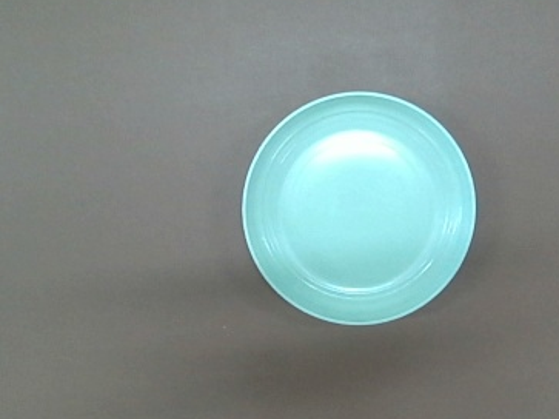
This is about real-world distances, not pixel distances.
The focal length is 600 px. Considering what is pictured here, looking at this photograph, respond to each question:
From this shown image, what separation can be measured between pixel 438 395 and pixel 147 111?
36.5 centimetres

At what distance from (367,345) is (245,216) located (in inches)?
6.42

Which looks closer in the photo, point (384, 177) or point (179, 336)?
point (384, 177)

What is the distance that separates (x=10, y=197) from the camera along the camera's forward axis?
0.547m

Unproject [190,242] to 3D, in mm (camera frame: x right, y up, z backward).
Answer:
(-78, -30, -539)

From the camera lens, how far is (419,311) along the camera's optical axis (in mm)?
530

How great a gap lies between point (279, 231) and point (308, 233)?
0.084 ft

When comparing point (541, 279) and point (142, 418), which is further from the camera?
point (142, 418)

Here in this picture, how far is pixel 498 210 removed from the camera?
20.34 inches

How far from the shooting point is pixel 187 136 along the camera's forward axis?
0.531 m

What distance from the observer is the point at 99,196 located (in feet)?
1.775

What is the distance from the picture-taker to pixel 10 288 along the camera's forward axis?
1.820ft

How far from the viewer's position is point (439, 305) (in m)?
0.528

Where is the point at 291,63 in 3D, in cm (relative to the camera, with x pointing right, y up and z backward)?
(1.1, 12.3, -51.9)

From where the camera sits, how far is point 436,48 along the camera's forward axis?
20.02 inches

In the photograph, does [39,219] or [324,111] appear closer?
[324,111]

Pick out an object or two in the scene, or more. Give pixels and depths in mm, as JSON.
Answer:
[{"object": "green plate", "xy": [359, 207], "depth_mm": 518}]

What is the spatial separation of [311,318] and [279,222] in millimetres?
93
